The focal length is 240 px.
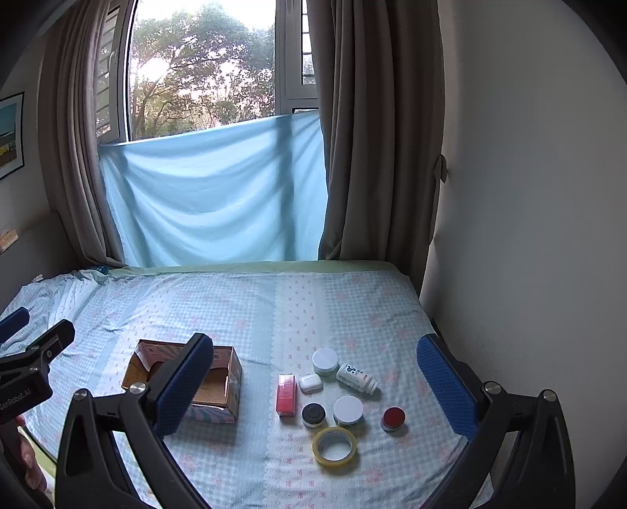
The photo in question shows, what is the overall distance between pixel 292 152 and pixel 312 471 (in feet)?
3.771

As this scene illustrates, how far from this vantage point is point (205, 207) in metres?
1.113

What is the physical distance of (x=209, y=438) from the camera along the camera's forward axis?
0.435m

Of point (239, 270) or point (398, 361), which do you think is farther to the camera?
point (239, 270)

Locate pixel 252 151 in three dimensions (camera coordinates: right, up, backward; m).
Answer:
(-0.279, 0.534, -0.984)

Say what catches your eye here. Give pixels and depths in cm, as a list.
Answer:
- red-capped jar [393, 418]: 45.1 cm
- red carton [285, 394]: 52.1 cm
- white pill bottle [356, 378]: 54.8 cm
- bed [220, 313]: 79.5 cm
- white earbud case [311, 383]: 57.0 cm
- larger white-lidded tub [348, 410]: 47.0 cm

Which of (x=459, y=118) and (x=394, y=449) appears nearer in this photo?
(x=394, y=449)

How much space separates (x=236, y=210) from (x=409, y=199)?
81.5cm

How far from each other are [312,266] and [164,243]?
35.29 inches

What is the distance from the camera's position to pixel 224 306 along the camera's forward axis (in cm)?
82.2

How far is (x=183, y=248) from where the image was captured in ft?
4.045

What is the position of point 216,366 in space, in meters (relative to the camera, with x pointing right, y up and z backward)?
(-0.277, -0.279, -0.599)

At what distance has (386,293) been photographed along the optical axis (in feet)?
2.837

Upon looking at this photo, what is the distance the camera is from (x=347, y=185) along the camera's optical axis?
87.0cm

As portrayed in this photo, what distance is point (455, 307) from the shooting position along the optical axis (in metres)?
0.804

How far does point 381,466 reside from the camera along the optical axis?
0.377 m

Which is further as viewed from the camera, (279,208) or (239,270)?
(279,208)

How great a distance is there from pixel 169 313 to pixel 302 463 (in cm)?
70.0
